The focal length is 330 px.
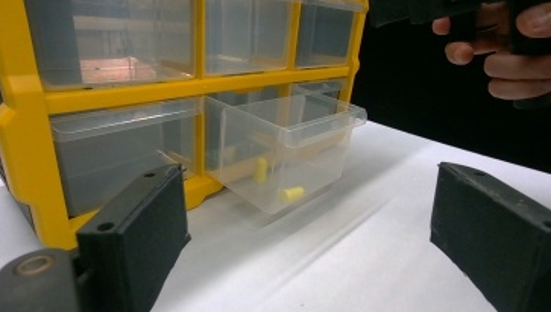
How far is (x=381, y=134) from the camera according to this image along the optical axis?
1.953 feet

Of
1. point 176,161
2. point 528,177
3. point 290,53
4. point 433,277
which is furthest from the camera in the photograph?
point 528,177

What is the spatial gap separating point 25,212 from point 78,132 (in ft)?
0.327

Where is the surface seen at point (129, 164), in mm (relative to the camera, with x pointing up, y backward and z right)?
(-7, -269, -118)

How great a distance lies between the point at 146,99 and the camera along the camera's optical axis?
0.249 metres

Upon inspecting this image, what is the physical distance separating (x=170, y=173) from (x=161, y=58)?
7.87 inches

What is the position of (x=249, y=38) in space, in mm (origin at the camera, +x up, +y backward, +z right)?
(113, -319, -25)

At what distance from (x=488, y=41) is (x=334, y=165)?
17.0 centimetres

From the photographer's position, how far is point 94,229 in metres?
0.062

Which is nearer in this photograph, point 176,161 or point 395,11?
point 395,11

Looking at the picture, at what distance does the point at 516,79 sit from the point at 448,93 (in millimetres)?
662

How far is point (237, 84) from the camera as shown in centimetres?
31.3

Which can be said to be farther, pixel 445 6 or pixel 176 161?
pixel 176 161

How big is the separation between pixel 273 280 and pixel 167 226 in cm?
18.2

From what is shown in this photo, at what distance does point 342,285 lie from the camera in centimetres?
24.7

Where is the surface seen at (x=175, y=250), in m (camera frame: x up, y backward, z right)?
(-0.024, -0.085, -0.026)

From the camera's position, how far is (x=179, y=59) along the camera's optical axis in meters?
0.271

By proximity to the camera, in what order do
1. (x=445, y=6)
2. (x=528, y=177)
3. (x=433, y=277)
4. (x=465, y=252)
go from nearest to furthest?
(x=465, y=252) → (x=445, y=6) → (x=433, y=277) → (x=528, y=177)

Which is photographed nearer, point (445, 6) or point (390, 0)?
point (445, 6)

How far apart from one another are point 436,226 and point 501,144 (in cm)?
87.7

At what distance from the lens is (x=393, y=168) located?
0.463 meters

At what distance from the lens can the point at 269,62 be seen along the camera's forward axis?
0.348 m

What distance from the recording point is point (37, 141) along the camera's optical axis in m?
0.201
